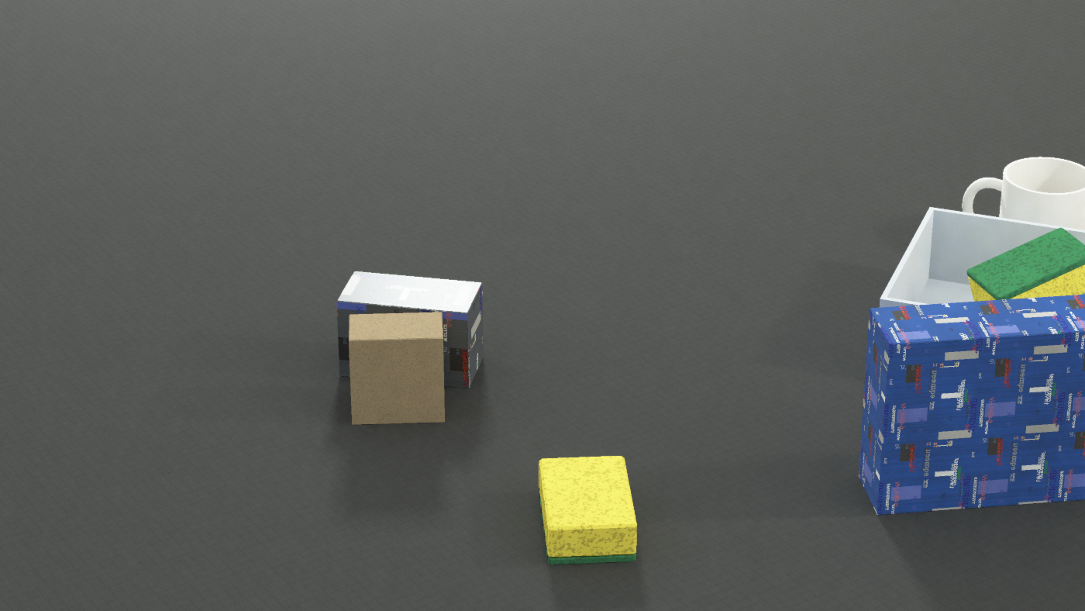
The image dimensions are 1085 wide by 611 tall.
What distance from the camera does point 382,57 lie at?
2.920 meters

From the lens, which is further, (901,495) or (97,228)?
(97,228)

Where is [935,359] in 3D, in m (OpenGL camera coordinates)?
(0.308, -0.042, -1.985)

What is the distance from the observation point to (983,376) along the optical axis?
199.9cm

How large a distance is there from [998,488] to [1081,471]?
0.227 ft

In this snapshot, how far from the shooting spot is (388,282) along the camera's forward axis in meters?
2.247

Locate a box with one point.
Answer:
(397, 368)

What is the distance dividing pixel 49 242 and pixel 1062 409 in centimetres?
102.4

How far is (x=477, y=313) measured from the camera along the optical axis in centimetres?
223.6

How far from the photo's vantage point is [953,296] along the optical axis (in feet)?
7.811

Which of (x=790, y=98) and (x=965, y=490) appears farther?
(x=790, y=98)

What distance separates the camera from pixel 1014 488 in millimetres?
2051

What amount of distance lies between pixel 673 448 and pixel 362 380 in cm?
27.0

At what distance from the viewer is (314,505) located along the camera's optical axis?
2060 mm

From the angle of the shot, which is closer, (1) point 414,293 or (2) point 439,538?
(2) point 439,538

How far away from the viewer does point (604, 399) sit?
7.264 ft

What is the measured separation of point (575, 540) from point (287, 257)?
0.604 m

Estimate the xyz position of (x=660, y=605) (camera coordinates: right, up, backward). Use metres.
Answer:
(0.090, -0.229, -1.932)
